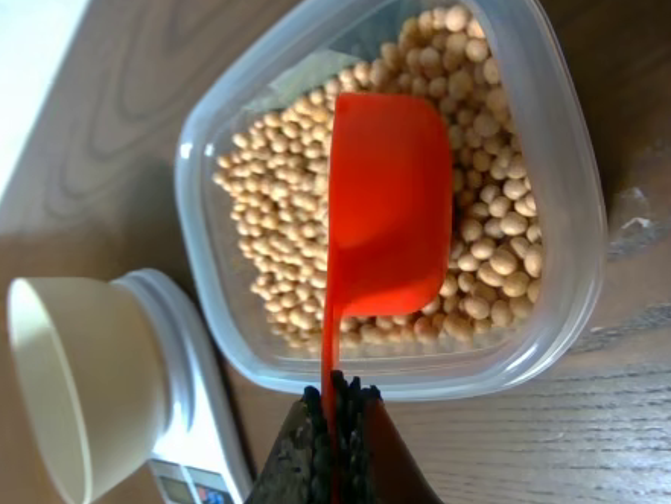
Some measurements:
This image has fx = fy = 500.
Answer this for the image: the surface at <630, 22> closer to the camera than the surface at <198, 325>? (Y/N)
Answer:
Y
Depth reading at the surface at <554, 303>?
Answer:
~10.9cm
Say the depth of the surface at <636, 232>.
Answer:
~15.8cm
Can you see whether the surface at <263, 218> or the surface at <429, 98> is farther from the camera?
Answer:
the surface at <263, 218>
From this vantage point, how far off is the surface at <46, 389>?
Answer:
~40.6cm
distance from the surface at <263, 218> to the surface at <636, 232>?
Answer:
~13.2cm
